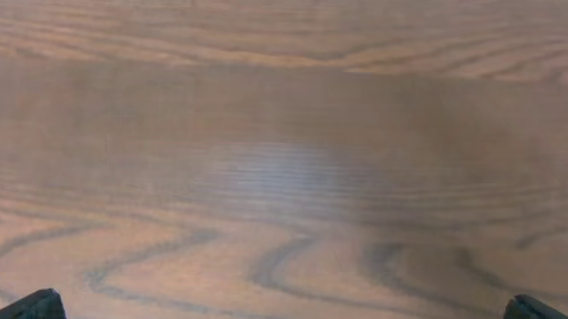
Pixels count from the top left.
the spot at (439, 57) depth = 47.8 centimetres
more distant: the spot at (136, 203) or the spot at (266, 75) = The spot at (266, 75)
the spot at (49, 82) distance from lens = 45.5 centimetres
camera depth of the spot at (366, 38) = 48.9 centimetres
